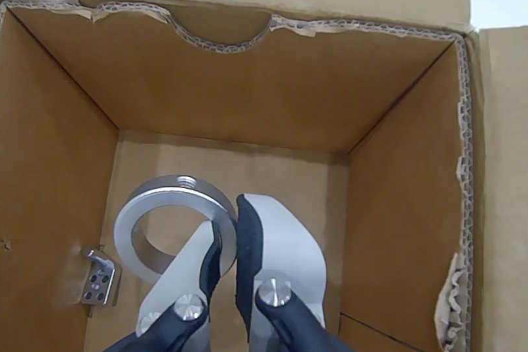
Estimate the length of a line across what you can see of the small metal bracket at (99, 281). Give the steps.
Real span ≈ 4.3 cm
Endpoints: (98, 305), (102, 252)
Apparent span = √((102 − 98)² + (305 − 252)²) = 53 px
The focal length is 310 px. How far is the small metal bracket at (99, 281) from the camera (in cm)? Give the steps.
Depth = focal length × real span / apparent span = 310 × 4.3 / 53 = 25.2 cm
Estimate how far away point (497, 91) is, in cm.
12.4
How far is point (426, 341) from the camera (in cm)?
14.0
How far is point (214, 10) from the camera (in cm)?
14.4
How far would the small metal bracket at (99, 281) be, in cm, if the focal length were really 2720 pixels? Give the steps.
Depth = focal length × real span / apparent span = 2720 × 4.3 / 53 = 220.7 cm
